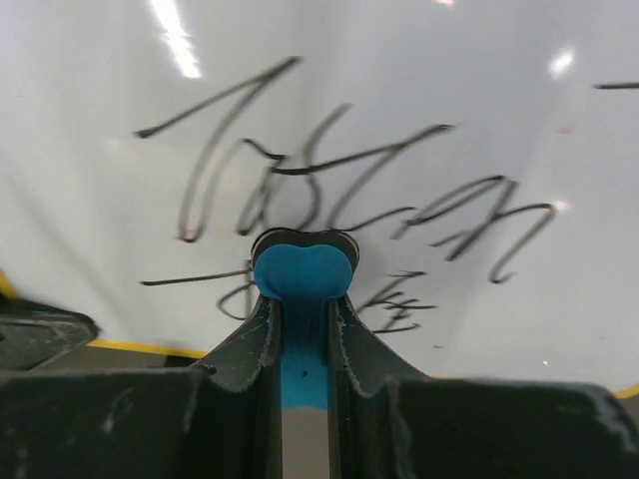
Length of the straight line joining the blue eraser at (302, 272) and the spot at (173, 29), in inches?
I get 2.9 inches.
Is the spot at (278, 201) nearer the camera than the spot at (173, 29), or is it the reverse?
Looks like the spot at (173, 29).
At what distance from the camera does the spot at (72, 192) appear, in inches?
Close to 5.1 inches.
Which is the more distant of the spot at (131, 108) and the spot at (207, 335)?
The spot at (207, 335) is further.
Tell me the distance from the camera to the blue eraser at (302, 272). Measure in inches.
It's roughly 4.8 inches from the lens.
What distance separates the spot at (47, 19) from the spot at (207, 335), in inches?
About 5.0 inches apart.
